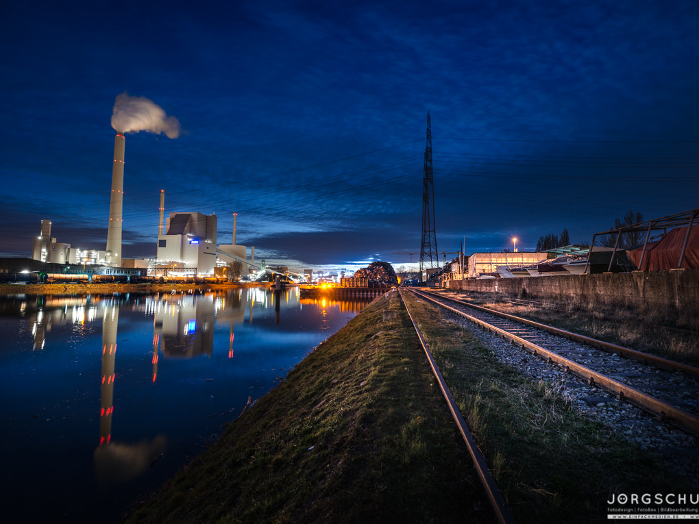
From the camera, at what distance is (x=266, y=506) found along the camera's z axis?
405 centimetres

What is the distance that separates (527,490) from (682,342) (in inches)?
330

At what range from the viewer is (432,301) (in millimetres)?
28735

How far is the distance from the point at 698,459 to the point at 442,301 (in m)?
26.7

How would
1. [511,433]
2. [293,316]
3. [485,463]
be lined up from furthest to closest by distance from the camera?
[293,316]
[511,433]
[485,463]

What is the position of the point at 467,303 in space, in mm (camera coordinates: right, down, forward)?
(8517, 3044, 23447)

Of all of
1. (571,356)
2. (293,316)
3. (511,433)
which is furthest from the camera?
(293,316)

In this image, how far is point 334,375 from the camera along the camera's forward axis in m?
10.1

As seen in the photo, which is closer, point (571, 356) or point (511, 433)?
point (511, 433)

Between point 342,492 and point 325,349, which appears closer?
point 342,492

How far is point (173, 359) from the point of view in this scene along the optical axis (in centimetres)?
1781

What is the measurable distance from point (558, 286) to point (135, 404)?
21553 millimetres

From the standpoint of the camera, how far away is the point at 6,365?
16.6 m

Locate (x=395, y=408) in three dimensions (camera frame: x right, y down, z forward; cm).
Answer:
(74, 230, 518)

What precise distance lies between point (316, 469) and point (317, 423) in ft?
5.78

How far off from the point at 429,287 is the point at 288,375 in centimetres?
6637

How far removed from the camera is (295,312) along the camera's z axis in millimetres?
45792

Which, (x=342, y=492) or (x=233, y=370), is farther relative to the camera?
(x=233, y=370)

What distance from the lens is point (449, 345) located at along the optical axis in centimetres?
940

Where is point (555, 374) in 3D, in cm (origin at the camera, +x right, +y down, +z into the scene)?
(409, 223, 634)

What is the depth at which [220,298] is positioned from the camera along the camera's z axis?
65.2 metres

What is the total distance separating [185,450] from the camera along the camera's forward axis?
8.68 m

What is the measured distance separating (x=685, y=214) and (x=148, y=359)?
24866 mm
